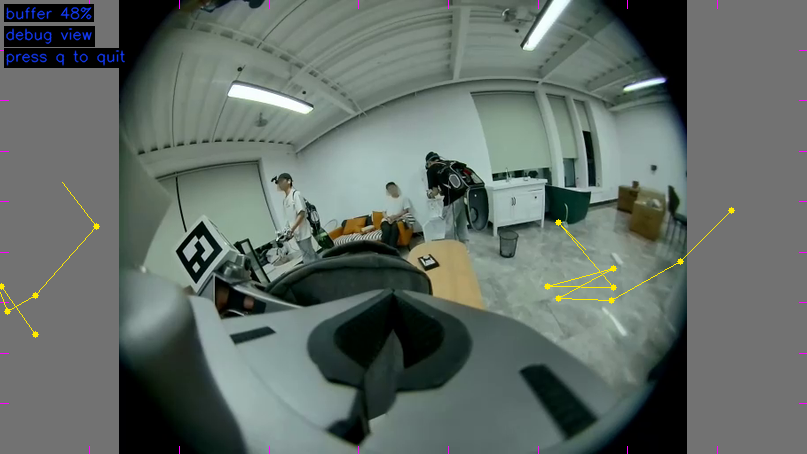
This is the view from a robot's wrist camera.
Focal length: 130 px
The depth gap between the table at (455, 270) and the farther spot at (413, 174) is 1.39 metres.
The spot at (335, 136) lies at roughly 2.23 metres from the camera.
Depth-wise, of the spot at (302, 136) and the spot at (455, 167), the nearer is the spot at (455, 167).
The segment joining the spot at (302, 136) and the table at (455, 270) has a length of 3.62 metres.
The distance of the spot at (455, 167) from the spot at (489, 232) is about 1.32 metres.
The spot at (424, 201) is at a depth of 2.28 metres.
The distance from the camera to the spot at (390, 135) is 2.04 metres.
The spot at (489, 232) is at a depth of 1.92 metres.
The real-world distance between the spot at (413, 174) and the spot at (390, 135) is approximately 0.80 metres.
